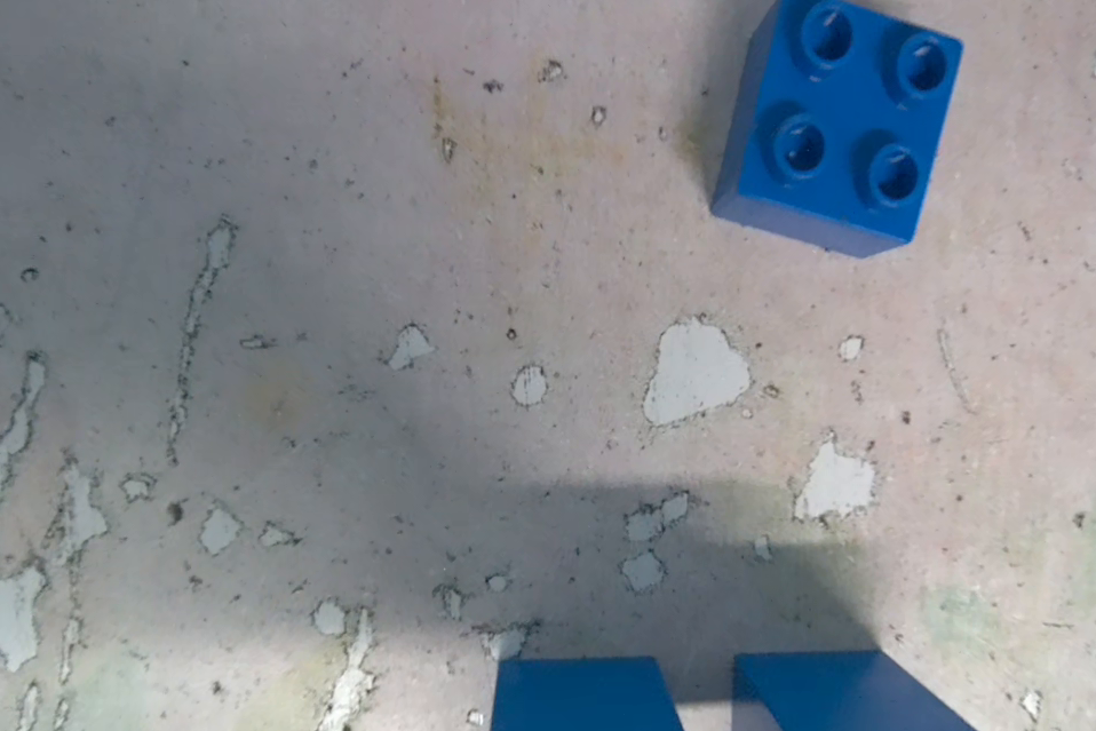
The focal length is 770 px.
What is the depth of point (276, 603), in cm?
13.5
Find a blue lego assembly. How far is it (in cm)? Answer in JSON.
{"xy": [843, 100], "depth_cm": 11.6}
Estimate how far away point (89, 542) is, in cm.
13.1
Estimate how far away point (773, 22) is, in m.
0.117
